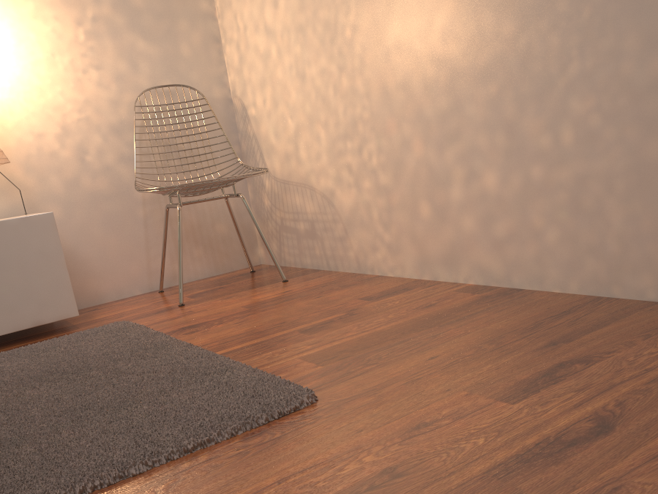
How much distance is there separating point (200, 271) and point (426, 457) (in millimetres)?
2313

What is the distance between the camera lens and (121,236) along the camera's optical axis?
293cm

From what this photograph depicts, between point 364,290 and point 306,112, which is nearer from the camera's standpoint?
point 364,290

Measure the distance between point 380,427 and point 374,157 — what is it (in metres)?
1.47

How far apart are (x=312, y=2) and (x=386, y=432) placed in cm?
192

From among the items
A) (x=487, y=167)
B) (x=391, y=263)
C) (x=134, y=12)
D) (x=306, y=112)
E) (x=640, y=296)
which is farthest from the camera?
(x=134, y=12)

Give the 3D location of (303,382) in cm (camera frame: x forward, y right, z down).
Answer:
(143, -6, 30)

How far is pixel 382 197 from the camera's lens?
2446mm

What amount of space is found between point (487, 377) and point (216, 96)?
230 cm

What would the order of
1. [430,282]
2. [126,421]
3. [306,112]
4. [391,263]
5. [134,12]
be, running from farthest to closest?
[134,12] → [306,112] → [391,263] → [430,282] → [126,421]

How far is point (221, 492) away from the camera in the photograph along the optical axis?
0.97m

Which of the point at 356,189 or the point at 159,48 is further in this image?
the point at 159,48

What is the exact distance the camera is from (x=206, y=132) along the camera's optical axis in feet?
10.4

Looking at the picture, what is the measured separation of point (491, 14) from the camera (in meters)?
1.90

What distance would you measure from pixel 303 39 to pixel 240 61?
536mm

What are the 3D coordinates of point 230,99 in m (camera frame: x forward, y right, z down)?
(3.23, -0.48, -0.71)

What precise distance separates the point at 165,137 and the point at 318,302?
1.20m

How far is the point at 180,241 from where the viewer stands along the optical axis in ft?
8.50

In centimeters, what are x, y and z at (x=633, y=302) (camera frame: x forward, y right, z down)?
(166, 78, 14)

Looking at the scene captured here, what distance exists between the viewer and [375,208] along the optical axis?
8.18 ft

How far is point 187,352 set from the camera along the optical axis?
1.75m

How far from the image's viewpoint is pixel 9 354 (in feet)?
6.73

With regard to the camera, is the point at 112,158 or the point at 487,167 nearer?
the point at 487,167
